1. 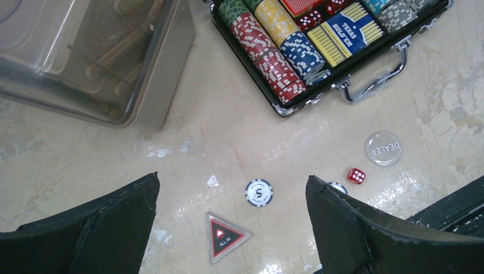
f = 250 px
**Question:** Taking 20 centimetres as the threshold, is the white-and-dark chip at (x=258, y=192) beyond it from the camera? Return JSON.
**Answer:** {"result": true}

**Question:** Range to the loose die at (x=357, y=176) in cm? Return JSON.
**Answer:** {"result_cm": 34.1}

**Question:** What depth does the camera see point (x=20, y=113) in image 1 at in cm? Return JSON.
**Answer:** {"result_cm": 40.4}

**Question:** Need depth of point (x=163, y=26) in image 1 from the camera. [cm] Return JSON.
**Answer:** {"result_cm": 28.1}

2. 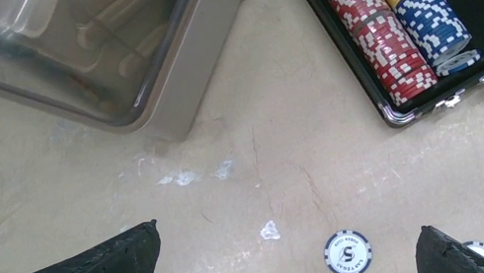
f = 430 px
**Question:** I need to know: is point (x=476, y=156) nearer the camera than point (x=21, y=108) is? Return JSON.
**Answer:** {"result": true}

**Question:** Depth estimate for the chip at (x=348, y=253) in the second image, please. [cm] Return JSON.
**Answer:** {"result_cm": 34.7}

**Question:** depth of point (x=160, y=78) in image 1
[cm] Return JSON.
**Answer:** {"result_cm": 31.7}

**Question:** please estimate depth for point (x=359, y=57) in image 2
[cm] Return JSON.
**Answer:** {"result_cm": 35.1}

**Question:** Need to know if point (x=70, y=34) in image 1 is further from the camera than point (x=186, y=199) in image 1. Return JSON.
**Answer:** {"result": false}

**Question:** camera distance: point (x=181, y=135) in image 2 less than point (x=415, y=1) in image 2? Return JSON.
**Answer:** {"result": false}

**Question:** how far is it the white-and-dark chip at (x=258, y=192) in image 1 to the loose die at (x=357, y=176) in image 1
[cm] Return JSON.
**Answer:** {"result_cm": 14.1}

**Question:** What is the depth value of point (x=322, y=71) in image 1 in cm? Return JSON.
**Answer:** {"result_cm": 34.9}

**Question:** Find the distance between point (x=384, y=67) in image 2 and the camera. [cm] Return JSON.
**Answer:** {"result_cm": 33.3}

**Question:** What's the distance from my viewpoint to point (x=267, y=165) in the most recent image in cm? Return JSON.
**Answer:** {"result_cm": 38.0}

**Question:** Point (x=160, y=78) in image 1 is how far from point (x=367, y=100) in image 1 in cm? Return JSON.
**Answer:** {"result_cm": 29.8}

